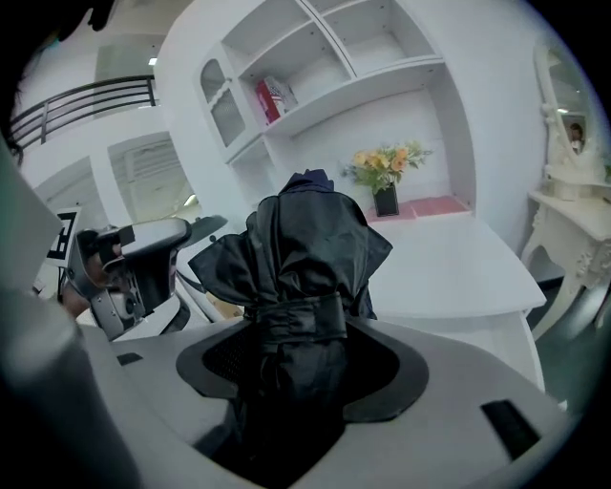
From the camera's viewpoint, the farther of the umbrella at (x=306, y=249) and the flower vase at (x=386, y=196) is the flower vase.
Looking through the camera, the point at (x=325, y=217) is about 10.2 cm away.
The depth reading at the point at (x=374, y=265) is 10.9 cm.
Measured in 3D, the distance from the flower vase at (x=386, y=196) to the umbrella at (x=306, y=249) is 54.7 cm.
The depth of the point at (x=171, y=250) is 14.2 cm.
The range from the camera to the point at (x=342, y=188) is 72.6 cm.
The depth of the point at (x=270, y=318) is 8.6 cm.
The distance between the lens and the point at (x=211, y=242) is 92.0 cm.
